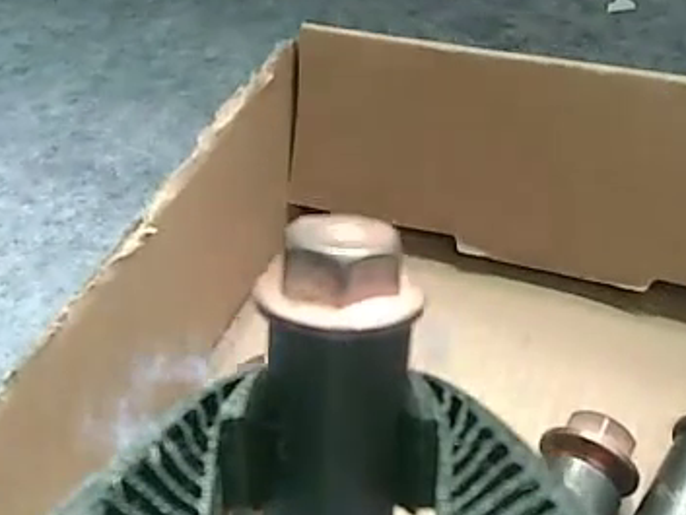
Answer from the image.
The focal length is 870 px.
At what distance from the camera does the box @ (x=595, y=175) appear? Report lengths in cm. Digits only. 20.9
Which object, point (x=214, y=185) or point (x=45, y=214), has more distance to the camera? point (x=45, y=214)
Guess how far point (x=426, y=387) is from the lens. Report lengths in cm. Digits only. 11.9
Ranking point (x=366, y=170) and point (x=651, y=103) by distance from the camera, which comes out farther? point (x=366, y=170)
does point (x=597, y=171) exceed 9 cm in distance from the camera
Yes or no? yes
